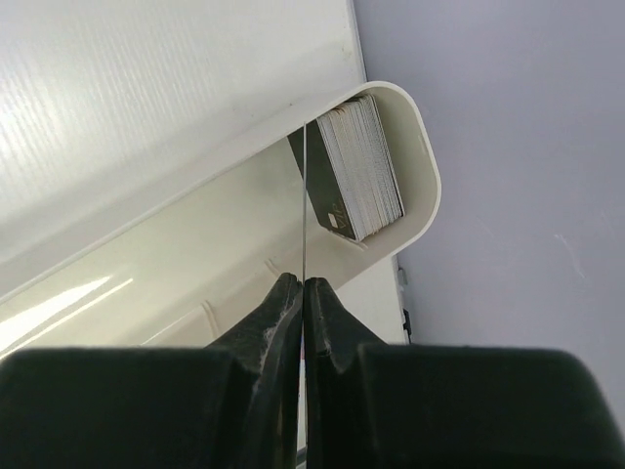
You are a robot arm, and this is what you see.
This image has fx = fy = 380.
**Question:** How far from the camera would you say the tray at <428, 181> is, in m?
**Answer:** approximately 0.248m

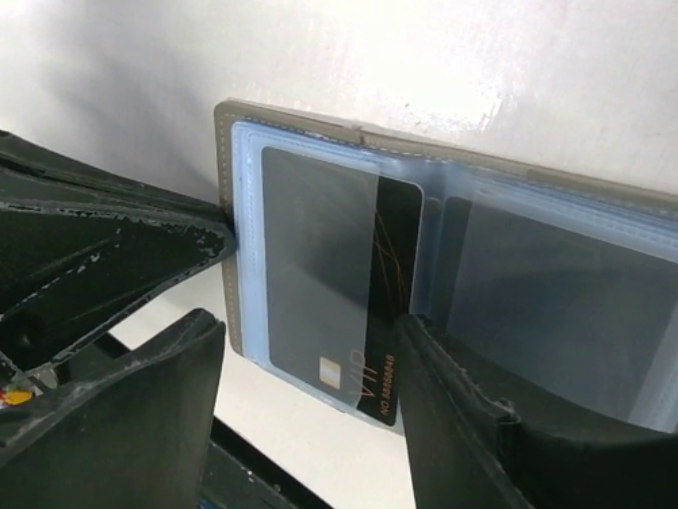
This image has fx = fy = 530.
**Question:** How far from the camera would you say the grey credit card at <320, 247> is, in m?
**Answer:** approximately 0.162m

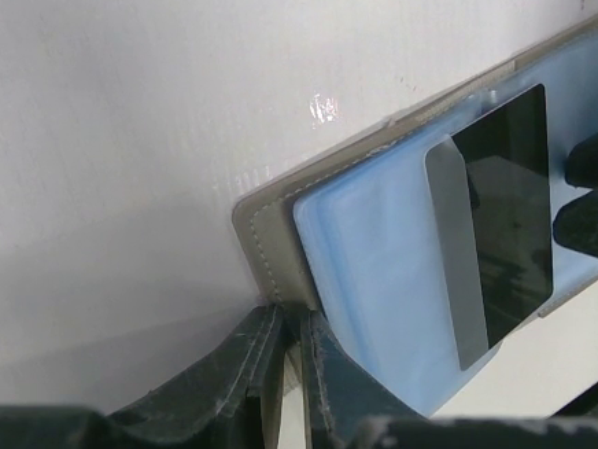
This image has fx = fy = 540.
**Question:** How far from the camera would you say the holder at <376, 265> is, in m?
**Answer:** approximately 0.150m

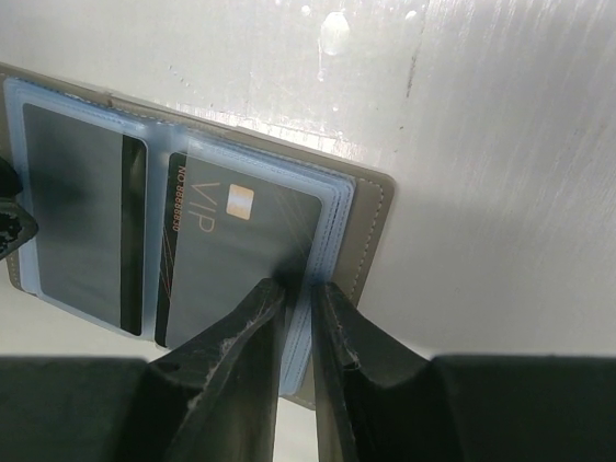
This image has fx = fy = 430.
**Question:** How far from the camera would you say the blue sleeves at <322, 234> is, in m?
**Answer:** approximately 0.142m

